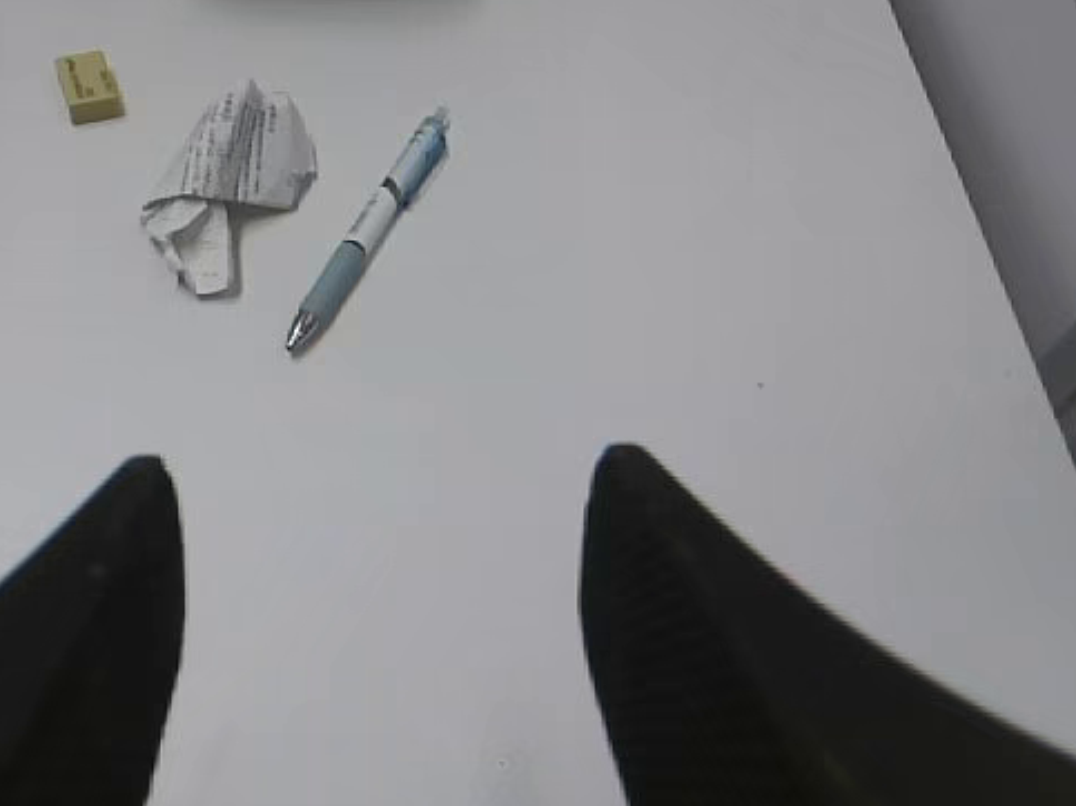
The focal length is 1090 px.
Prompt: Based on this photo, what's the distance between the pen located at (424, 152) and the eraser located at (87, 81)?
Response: 0.148 m.

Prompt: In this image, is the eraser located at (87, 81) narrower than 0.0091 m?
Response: No.

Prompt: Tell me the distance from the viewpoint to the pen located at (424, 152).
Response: 0.464 m.

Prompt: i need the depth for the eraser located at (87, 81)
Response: 0.472 m.

